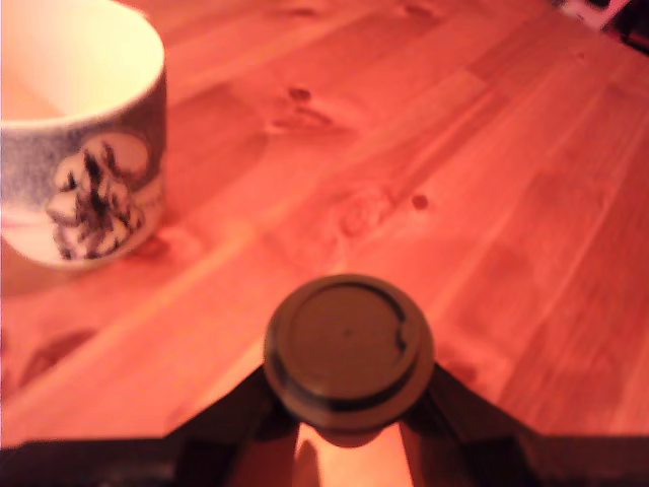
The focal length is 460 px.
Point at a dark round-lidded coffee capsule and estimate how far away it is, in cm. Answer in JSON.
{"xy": [348, 349], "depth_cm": 8.7}
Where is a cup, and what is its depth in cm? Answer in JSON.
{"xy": [84, 121], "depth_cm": 14.0}
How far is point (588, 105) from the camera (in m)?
0.368
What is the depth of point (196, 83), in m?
0.287
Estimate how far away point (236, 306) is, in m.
0.202
